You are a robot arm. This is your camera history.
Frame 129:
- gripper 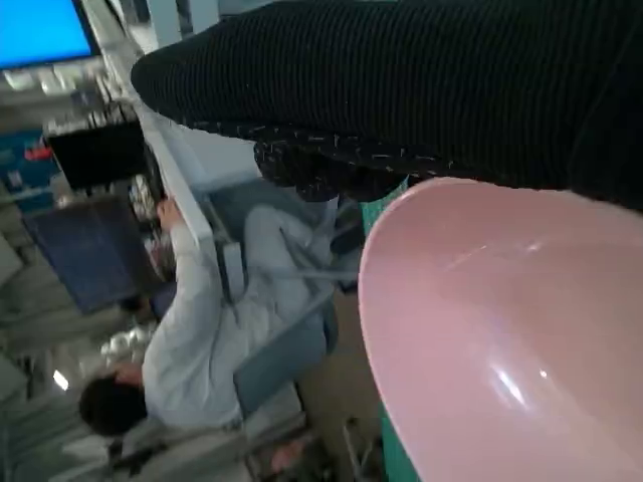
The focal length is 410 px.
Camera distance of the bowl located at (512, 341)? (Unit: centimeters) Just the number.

18.3

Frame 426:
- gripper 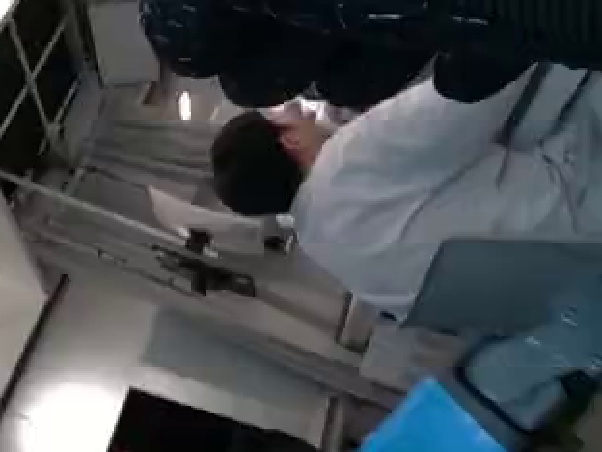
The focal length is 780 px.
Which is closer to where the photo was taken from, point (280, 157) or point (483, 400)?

point (483, 400)

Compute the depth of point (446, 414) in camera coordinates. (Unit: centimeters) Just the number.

21.0

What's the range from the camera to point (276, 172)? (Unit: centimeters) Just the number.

133.5

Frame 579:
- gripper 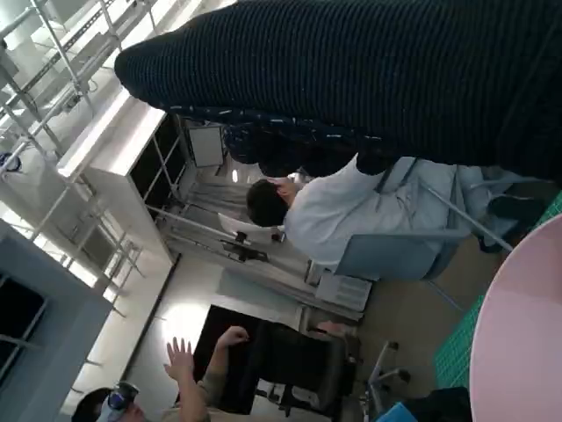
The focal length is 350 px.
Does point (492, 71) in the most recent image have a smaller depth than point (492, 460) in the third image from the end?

Yes.

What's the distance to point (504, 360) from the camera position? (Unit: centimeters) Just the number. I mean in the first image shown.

18.7

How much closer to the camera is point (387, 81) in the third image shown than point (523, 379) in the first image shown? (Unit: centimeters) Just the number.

10.4

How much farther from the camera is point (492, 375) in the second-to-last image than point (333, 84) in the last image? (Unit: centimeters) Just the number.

12.5

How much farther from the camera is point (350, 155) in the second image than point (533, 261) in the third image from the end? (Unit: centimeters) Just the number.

105.3

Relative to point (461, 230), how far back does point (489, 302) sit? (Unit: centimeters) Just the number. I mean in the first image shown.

2.7

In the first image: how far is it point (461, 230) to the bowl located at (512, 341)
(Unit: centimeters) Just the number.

6.6

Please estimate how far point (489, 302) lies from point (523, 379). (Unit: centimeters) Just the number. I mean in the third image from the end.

3.8

